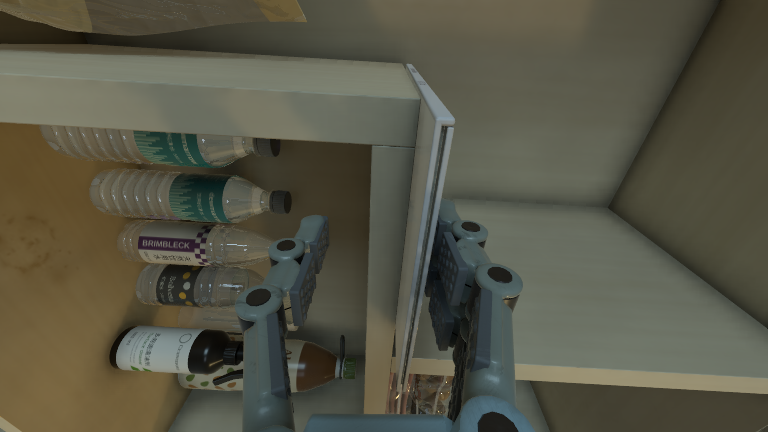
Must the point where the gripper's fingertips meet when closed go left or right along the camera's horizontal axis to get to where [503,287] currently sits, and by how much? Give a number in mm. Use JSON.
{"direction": "right", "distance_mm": 41}

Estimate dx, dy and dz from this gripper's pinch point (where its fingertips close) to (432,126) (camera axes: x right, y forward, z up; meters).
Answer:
(0.018, -0.065, 0.038)

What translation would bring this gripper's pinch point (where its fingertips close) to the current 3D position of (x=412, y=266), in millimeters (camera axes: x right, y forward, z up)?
(15, -37, -7)

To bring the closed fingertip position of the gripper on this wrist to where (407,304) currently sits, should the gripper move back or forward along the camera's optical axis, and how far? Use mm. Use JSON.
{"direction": "back", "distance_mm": 27}

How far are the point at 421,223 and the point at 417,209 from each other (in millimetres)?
11

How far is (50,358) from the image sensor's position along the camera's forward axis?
315 millimetres

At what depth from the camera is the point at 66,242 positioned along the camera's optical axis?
12.76 inches

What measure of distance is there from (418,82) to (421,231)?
83 millimetres

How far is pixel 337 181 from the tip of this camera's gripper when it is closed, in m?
0.29

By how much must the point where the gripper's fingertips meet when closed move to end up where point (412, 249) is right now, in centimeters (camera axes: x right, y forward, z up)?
(1.6, -3.3, -0.1)

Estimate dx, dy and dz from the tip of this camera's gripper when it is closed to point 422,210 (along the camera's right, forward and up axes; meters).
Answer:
(0.017, -0.054, 0.014)

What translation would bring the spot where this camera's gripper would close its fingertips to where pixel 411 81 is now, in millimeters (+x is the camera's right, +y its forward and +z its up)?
(21, 22, 94)

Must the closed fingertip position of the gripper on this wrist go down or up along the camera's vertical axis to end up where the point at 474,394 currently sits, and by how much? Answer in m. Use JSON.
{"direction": "down", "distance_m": 0.028}

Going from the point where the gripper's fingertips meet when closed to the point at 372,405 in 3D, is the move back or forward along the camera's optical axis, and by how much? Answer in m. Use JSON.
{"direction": "forward", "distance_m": 0.098}

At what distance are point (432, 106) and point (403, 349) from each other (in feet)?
0.35

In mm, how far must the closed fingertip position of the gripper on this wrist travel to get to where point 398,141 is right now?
52

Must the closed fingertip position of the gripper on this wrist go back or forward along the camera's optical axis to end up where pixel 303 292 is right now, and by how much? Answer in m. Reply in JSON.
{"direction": "back", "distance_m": 0.044}

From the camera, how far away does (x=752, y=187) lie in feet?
0.86

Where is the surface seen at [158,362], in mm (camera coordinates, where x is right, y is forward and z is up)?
(-309, 382, -201)

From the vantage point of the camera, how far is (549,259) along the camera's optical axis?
1.027 feet
